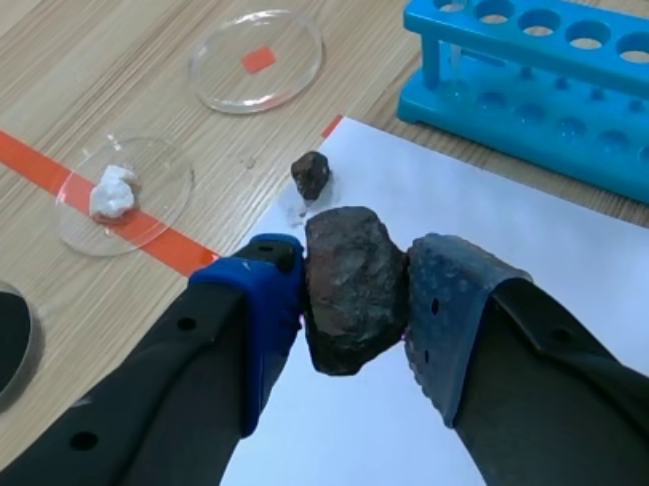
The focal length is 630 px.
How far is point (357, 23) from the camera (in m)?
0.424
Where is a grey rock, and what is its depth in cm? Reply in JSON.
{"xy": [312, 173], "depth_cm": 34.1}
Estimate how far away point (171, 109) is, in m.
0.422
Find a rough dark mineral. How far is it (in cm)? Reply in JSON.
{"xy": [358, 286], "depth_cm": 13.3}
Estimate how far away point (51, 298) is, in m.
0.362
